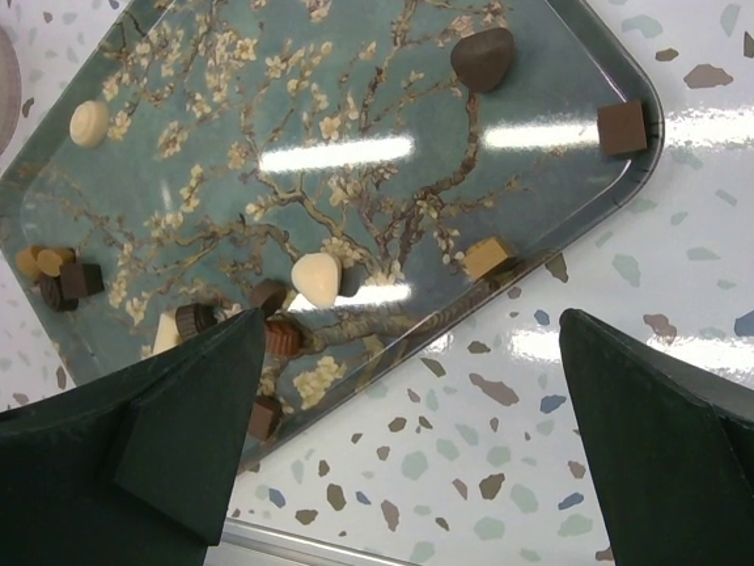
The dark heart is roughly 3 centimetres across.
The z-distance from the camera to the dark heart is 26 centimetres.
Of the tray and the brown square at column 622, row 134, the lower depth value goes to the brown square.
To fit around the brown square at column 622, row 134, the fingers should spread 2 centimetres.
